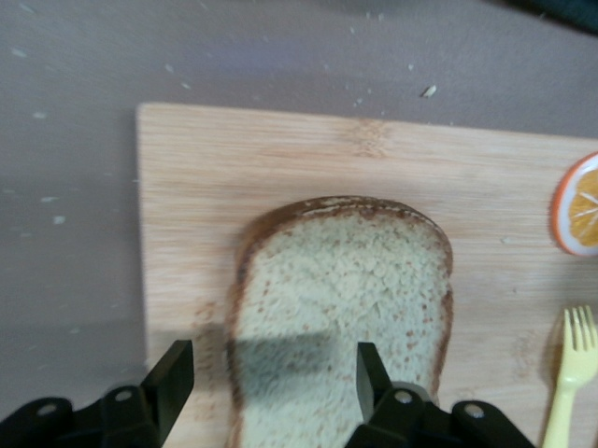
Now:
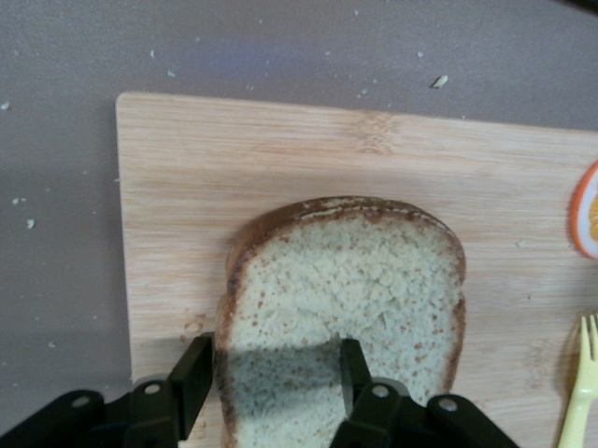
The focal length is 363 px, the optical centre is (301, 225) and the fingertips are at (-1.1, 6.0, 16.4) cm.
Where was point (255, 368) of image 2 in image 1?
[260, 351]
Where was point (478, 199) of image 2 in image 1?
[465, 198]
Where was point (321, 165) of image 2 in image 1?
[321, 167]
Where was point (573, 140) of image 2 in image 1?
[553, 145]
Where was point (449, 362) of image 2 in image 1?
[439, 349]
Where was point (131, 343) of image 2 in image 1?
[147, 329]
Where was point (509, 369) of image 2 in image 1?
[497, 358]
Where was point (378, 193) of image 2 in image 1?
[373, 193]
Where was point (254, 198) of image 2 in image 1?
[260, 197]
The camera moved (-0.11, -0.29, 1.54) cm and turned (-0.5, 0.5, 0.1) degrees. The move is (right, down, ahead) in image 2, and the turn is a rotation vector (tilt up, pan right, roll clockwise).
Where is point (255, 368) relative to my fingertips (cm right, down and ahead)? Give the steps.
In image 1: (260, 351)
Lens distortion: small
With the camera's turn undone = (260, 351) rotated by (0.5, -0.5, -0.1) degrees = (257, 348)
Disparity in y = 348 - 368 = -20 px
Pixels from centre = 348 - 225 = 123 px
Depth = (focal length * move down - pixels from centre * move ahead) / disparity = (363 * (-0.29) - 123 * 1.54) / (-20) = (-105.27 - 189.42) / (-20) = -294.69 / (-20) = 14.7 cm
Right of the camera = (x - centre x) * depth / focal length = (255 - 301) * 14.7 / 363 = -1.9 cm
Down from the camera = (y - centre y) * depth / focal length = (368 - 225) * 14.7 / 363 = 5.8 cm
From the fingertips = (right, down, depth) - fingertips = (-1.9, 5.8, 14.7) - (-1.1, 6.0, 16.4) = (-0.8, -0.2, -1.7) cm
Would closing now pinch that exact spot? yes
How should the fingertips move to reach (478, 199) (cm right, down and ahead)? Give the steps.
In image 1: (465, 198)
Lens distortion: small
With the camera's turn undone = (465, 198) rotated by (0.5, -0.5, -0.1) degrees = (461, 195)
Disparity in x = 461 - 478 = -17 px
Pixels from centre = 461 - 301 = 160 px
Depth = (focal length * move right - pixels from centre * move ahead) / disparity = (363 * (-0.11) - 160 * 1.54) / (-17) = (-39.93 - 246.4) / (-17) = -286.33 / (-17) = 16.8 cm
Right of the camera = (x - centre x) * depth / focal length = (478 - 301) * 16.8 / 363 = 8.2 cm
Down from the camera = (y - centre y) * depth / focal length = (199 - 225) * 16.8 / 363 = -1.2 cm
From the fingertips = (right, down, depth) - fingertips = (8.2, -1.2, 16.8) - (-1.1, 6.0, 16.4) = (9.3, -7.2, 0.4) cm
Would closing now pinch that exact spot? no
